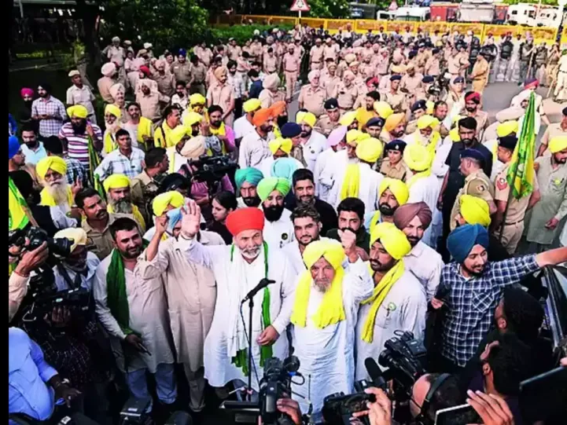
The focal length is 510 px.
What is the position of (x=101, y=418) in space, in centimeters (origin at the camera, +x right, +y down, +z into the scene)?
(-97, 110, 280)

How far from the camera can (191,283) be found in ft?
8.87

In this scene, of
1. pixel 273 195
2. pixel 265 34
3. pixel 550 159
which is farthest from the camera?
pixel 265 34

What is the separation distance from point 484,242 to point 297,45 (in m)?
4.74

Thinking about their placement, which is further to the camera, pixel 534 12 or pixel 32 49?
pixel 534 12

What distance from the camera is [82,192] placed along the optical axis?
306cm

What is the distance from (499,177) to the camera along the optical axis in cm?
343

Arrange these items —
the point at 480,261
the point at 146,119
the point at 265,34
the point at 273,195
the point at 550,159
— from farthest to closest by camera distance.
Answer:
1. the point at 265,34
2. the point at 146,119
3. the point at 550,159
4. the point at 273,195
5. the point at 480,261

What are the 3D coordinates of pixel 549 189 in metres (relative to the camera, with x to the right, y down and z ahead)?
(1.89, -0.16, 3.56)

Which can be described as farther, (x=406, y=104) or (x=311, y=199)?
(x=406, y=104)

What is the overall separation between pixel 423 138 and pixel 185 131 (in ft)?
6.52

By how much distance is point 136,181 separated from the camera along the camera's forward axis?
3622mm

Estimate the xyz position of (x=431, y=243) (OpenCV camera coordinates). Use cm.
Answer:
(109, 23, 375)

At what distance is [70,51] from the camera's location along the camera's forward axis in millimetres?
3980

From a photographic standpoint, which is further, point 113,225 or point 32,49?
point 32,49

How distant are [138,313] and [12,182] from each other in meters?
1.19

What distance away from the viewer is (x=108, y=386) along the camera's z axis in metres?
2.90

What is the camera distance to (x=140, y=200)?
3527mm

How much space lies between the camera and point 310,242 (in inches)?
104

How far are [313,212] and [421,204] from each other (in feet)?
2.05

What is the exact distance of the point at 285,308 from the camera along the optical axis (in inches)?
102

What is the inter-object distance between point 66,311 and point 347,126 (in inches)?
117

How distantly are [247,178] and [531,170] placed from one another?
6.09 ft
